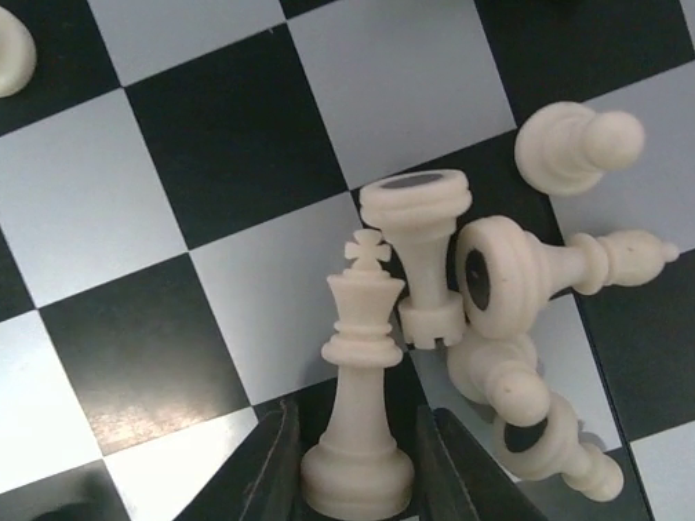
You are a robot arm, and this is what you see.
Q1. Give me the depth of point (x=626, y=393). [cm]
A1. 10.1 cm

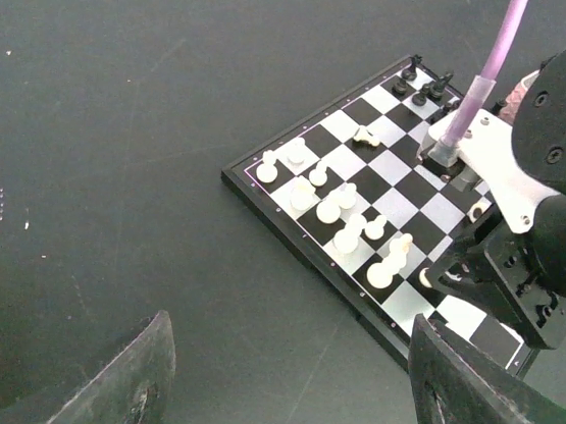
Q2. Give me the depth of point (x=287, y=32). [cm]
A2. 48.0 cm

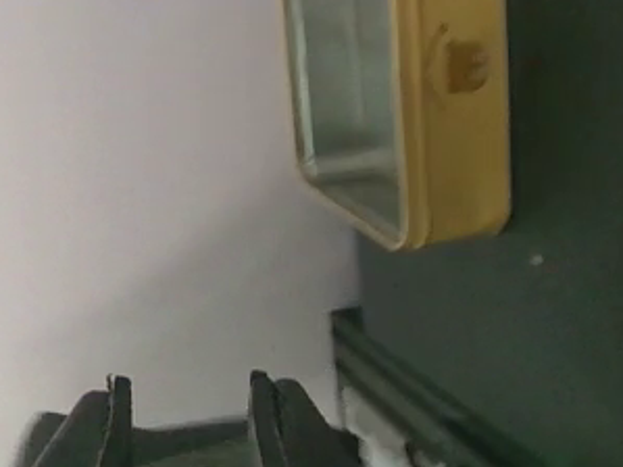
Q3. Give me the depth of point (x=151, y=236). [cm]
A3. 68.9 cm

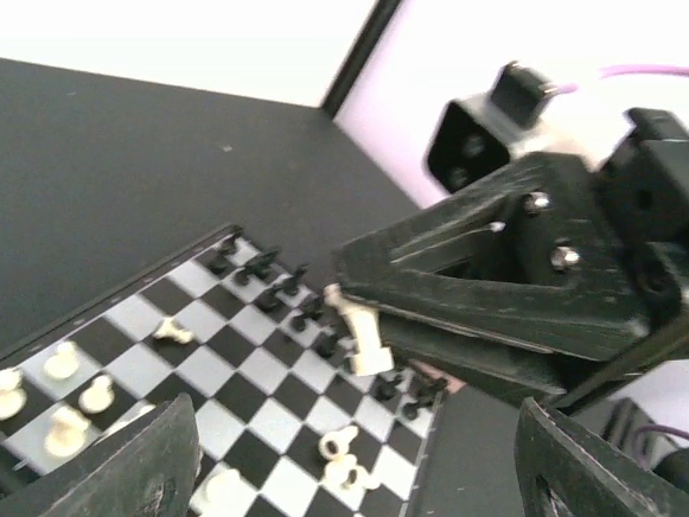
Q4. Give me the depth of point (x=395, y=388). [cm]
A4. 40.7 cm

